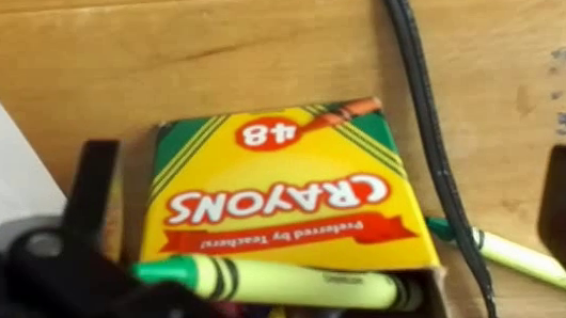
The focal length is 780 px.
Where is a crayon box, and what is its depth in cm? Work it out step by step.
Position in the image: (282, 189)
Endpoints: (151, 189), (423, 220)
Size in the image = √((423 − 151)² + (220 − 189)²) = 274 px
Real size ≈ 7.7 cm
Depth = focal length × real size ÷ size in the image = 780 × 7.7 ÷ 274 = 21.9 cm
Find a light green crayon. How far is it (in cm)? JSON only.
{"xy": [514, 255], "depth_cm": 27.6}
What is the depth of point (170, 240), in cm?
20.7
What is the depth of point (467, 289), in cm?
29.2
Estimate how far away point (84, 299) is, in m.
0.100
